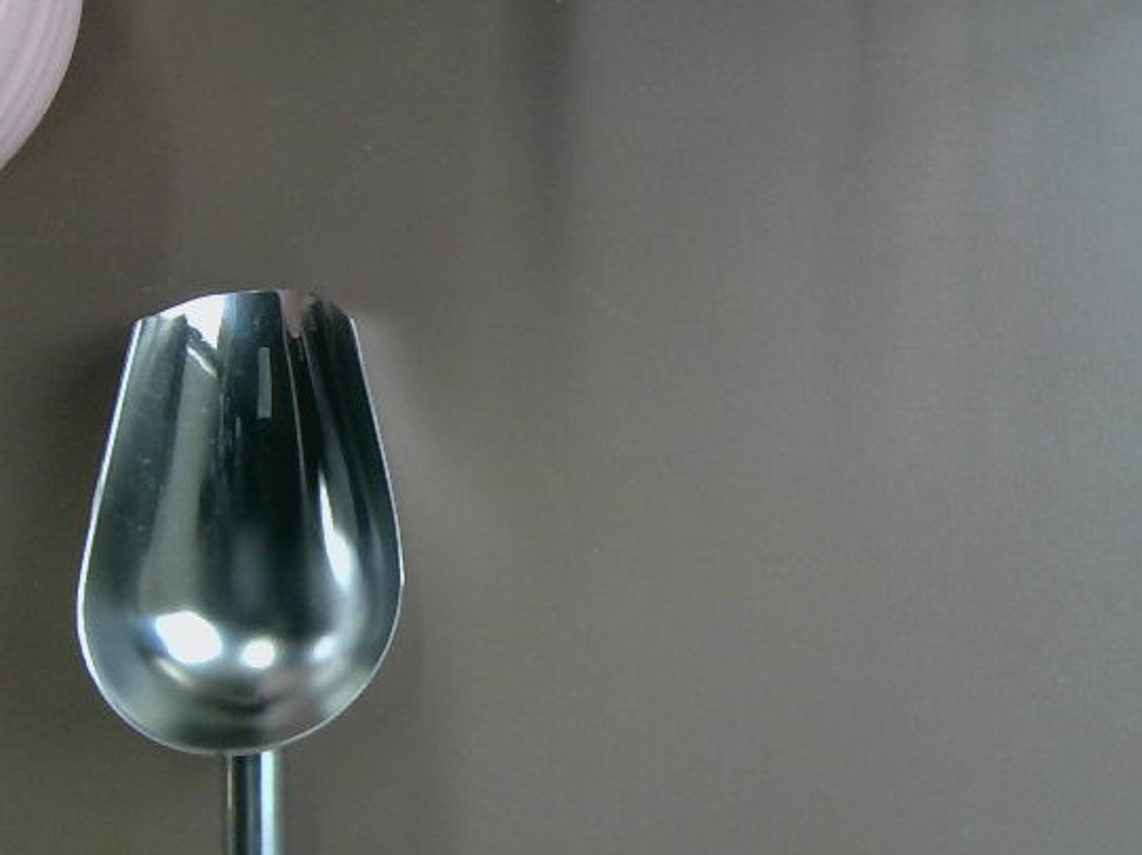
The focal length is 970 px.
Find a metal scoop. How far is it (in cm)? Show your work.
Location: (241, 542)
Edge pixels: (81, 575), (394, 633)
Size in the image = √((394 − 81)² + (633 − 575)²) = 318 px
Real size ≈ 9.8 cm
Depth = focal length × real size / size in the image = 970 × 9.8 / 318 = 29.9 cm
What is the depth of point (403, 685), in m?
0.352
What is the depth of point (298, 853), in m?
0.350
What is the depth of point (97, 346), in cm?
33.7
